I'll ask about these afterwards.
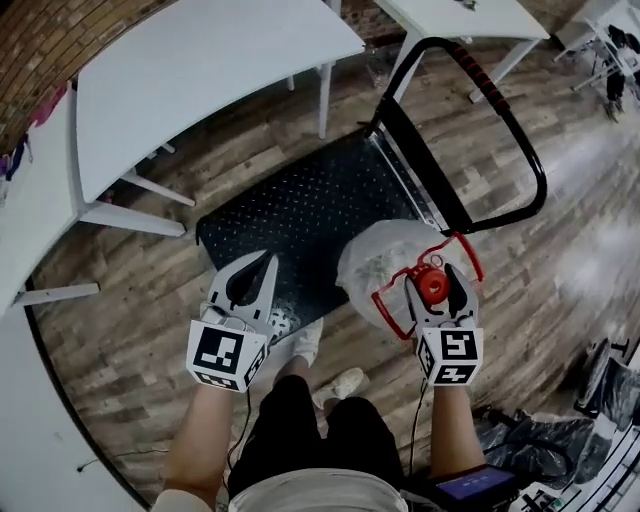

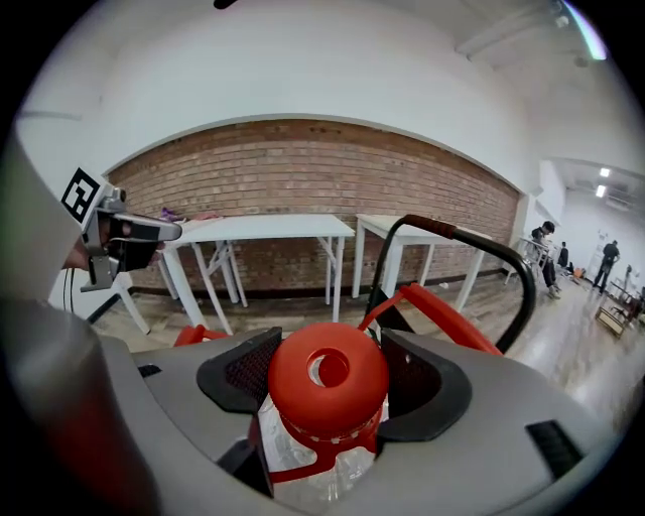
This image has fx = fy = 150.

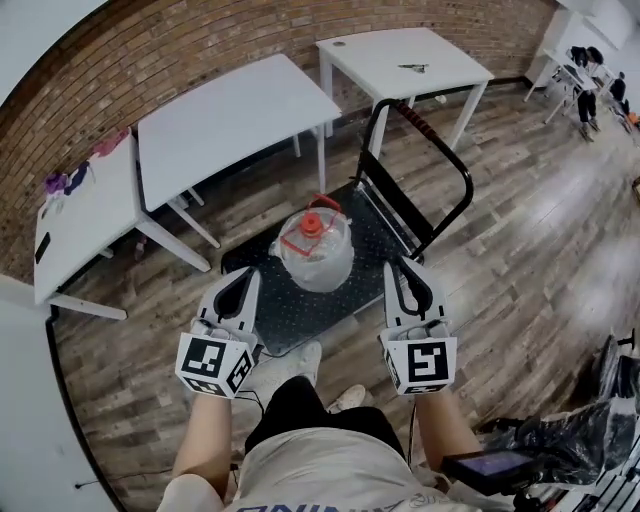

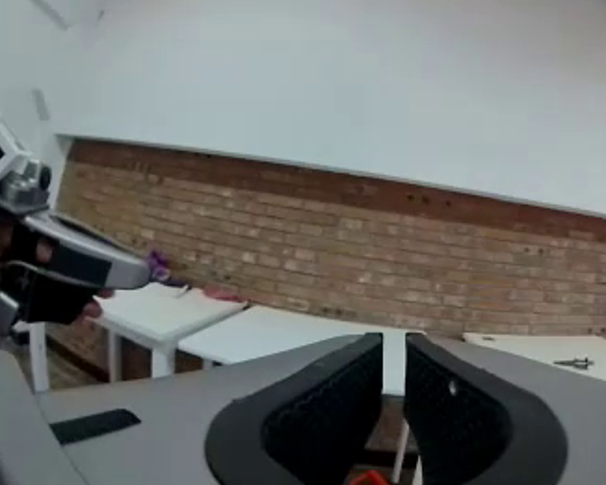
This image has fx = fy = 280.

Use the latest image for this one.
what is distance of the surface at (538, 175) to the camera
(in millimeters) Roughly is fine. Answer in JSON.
{"estimate_mm": 959}
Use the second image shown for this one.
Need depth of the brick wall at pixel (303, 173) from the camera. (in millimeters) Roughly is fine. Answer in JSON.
{"estimate_mm": 996}
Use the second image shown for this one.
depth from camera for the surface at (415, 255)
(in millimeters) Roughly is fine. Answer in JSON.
{"estimate_mm": 1392}
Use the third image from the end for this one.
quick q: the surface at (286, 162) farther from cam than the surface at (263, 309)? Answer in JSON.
{"estimate": false}
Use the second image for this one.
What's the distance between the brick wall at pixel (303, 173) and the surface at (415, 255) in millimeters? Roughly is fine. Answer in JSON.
{"estimate_mm": 1257}
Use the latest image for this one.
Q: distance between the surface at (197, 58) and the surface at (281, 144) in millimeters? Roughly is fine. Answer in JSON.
{"estimate_mm": 744}
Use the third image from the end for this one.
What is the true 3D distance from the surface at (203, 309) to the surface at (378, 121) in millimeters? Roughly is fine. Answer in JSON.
{"estimate_mm": 2064}
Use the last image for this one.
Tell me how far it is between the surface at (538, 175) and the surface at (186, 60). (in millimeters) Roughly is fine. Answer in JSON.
{"estimate_mm": 1930}
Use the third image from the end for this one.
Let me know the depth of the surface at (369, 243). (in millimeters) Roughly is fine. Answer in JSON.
{"estimate_mm": 1278}
